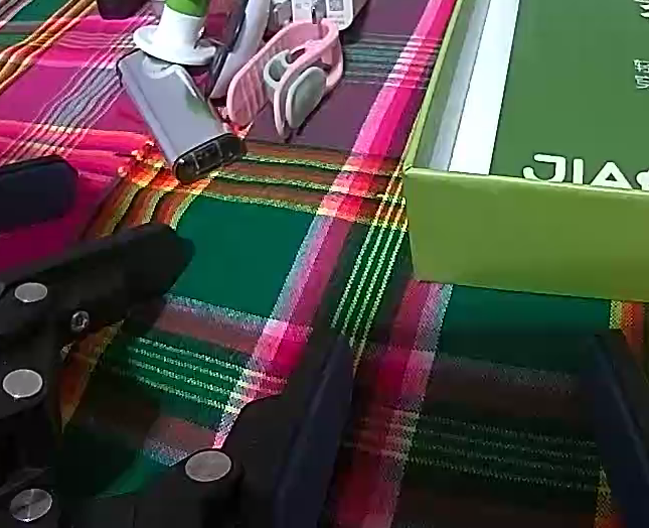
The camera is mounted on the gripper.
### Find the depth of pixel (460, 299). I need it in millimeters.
It's about 139 millimeters away.

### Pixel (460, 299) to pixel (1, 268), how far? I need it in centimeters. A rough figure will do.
They're about 13 centimeters apart.

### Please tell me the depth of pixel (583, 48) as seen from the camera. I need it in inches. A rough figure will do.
It's about 8 inches away.

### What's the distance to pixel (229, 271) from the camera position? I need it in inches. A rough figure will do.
Estimated at 6 inches.

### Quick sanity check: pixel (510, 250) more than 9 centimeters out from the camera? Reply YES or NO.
YES

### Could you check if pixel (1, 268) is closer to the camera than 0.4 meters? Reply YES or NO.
YES

